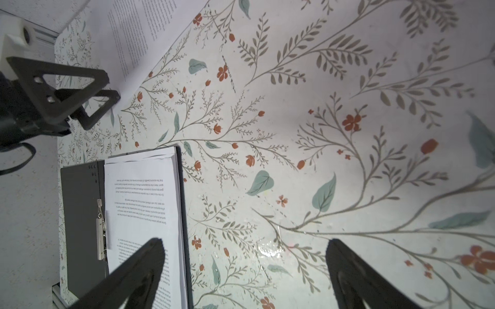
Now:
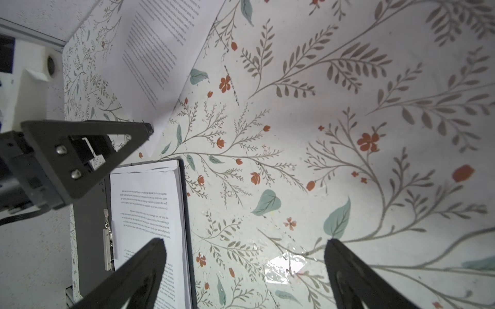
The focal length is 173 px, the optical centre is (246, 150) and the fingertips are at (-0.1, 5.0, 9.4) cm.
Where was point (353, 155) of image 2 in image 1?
[338, 135]
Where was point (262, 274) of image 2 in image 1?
[255, 250]
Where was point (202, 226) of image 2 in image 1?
[198, 210]
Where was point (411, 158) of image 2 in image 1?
[388, 135]
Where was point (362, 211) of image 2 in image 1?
[346, 185]
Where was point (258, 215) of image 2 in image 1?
[252, 195]
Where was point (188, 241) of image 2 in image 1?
[184, 226]
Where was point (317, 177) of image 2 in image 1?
[306, 156]
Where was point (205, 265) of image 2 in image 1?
[200, 247]
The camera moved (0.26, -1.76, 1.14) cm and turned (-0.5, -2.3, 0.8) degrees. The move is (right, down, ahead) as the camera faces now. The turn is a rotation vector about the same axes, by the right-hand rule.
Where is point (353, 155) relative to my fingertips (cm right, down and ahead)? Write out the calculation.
Match in image 1: (338, 135)
Lens distortion: small
With the camera's turn undone = (338, 135) rotated by (0.5, 2.3, -0.8) degrees = (347, 132)
Shift in y = 132 - 155 = -23 px
Pixels from centre = 132 - 150 = -18 px
Depth = (focal length × move down - pixels from centre × move ahead) / shift = (173 × (-1.76) - (-18) × 1.14) / (-23) = (-304.48 - (-20.52)) / (-23) = -283.96 / (-23) = 12.3 cm
Right of the camera = (x - centre x) × depth / focal length = (353 - 246) × 12.3 / 173 = 7.6 cm
Down from the camera = (y - centre y) × depth / focal length = (155 - 150) × 12.3 / 173 = 0.4 cm
From the fingertips = (right, down, depth) - fingertips = (7.6, 0.4, 12.3) - (-0.1, 5.0, 9.4) = (7.7, -4.6, 2.9) cm
Between the fingers? no
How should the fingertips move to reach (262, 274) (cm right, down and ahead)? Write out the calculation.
Match in image 1: (255, 250)
Lens distortion: small
With the camera's turn undone = (255, 250) rotated by (0.5, 2.3, -0.8) degrees = (263, 248)
Shift in y = 248 - 274 = -26 px
Pixels from centre = 248 - 150 = 98 px
Depth = (focal length × move down - pixels from centre × move ahead) / shift = (173 × (-1.76) - 98 × 1.14) / (-26) = (-304.48 - 111.72) / (-26) = -416.2 / (-26) = 16.0 cm
Right of the camera ≈ 1.5 cm
Down from the camera ≈ 10.8 cm
From the fingertips = (right, down, depth) - fingertips = (1.5, 10.8, 16.0) - (-0.1, 5.0, 9.4) = (1.6, 5.8, 6.6) cm
Between the fingers? no
